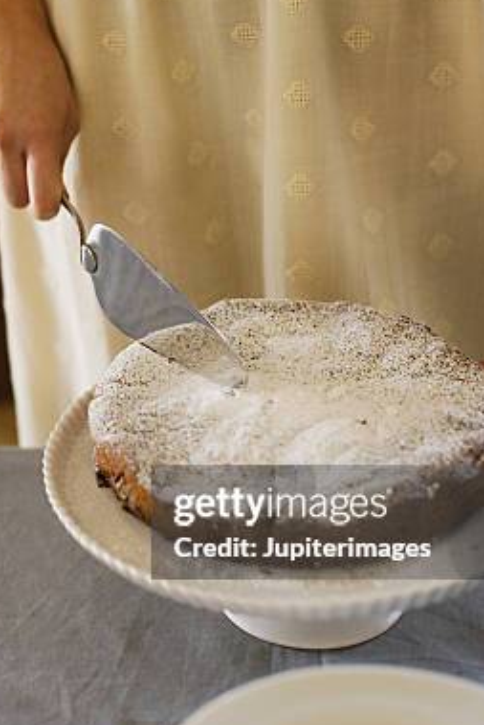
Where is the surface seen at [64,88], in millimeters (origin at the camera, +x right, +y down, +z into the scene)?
(-145, -223, 945)

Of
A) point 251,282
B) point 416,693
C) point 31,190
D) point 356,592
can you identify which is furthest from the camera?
point 251,282

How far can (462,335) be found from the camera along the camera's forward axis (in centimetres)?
103

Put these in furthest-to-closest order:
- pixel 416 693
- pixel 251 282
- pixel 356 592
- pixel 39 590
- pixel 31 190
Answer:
pixel 251 282
pixel 31 190
pixel 39 590
pixel 356 592
pixel 416 693

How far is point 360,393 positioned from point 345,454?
0.21ft

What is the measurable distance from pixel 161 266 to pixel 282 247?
4.6 inches

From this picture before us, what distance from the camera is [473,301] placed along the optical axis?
40.3 inches

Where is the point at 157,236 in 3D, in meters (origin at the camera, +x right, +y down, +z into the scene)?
(-0.07, -0.11, 1.01)

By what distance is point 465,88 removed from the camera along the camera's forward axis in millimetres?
953

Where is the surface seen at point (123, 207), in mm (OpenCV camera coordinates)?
(-103, -135, 1012)

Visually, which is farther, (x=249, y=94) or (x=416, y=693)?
(x=249, y=94)

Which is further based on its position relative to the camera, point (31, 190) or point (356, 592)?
point (31, 190)

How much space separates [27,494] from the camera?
79 centimetres

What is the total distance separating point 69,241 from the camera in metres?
1.05

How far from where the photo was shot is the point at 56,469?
2.27 feet

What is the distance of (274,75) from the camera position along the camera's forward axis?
93 centimetres

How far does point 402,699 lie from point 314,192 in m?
0.54

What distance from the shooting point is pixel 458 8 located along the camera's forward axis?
93cm

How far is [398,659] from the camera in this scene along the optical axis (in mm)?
638

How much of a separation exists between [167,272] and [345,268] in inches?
6.2

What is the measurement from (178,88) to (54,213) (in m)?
0.20

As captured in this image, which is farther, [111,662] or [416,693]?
[111,662]

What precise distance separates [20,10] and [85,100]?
3.5 inches
